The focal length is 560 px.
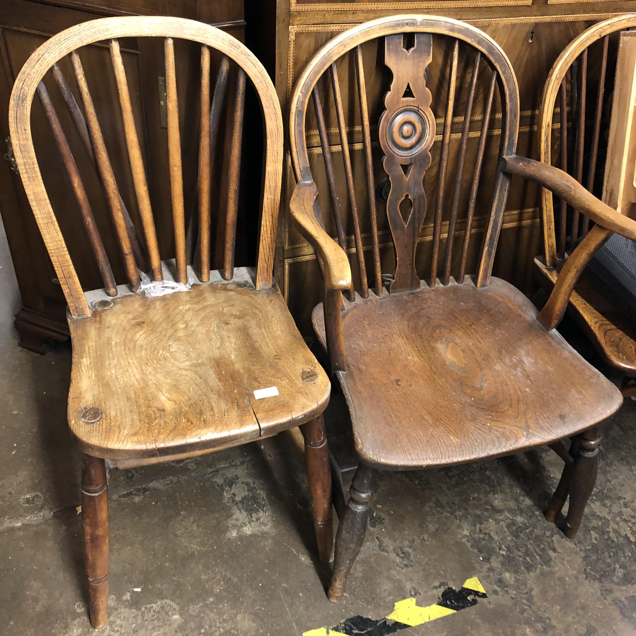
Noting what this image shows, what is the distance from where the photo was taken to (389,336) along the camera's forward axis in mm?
1264

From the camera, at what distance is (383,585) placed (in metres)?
1.30

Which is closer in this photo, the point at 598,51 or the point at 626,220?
the point at 626,220

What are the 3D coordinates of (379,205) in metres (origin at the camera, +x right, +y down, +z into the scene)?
(0.17, -0.30, 1.51)

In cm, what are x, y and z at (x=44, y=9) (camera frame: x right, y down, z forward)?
(-62, -70, 128)

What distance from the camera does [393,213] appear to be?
1333 millimetres

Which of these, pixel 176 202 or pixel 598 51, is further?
pixel 598 51

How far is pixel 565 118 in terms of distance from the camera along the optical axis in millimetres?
1400

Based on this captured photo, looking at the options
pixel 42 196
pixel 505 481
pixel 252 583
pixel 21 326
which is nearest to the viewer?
pixel 42 196

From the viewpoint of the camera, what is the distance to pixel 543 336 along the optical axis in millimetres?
1271

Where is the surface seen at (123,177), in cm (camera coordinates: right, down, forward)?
(-51, -37, 148)

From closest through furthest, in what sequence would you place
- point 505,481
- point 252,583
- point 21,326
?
point 252,583
point 505,481
point 21,326

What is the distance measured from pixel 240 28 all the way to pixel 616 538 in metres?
1.56

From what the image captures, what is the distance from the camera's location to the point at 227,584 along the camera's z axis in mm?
1286

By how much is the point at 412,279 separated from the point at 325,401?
499 mm

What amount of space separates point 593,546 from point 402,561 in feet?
1.59

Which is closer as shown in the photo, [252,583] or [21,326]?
[252,583]

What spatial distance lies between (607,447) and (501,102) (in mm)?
1048

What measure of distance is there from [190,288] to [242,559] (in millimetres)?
653

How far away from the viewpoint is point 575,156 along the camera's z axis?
152 centimetres

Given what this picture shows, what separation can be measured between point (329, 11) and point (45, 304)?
1.22 meters

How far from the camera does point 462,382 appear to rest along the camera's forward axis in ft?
3.79

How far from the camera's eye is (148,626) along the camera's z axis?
120 cm
